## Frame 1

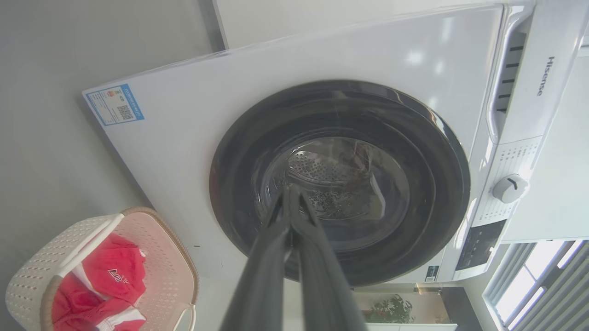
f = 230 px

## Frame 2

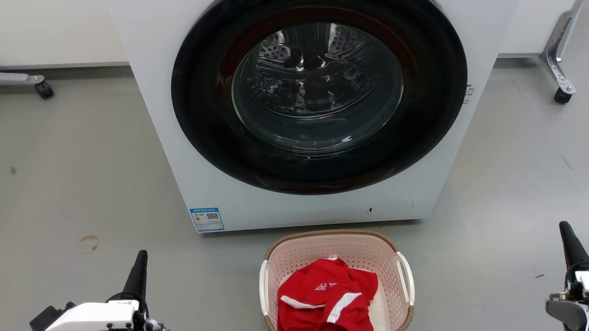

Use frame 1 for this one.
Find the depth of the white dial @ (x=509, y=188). about 41 cm
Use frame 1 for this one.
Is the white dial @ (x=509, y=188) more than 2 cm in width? yes
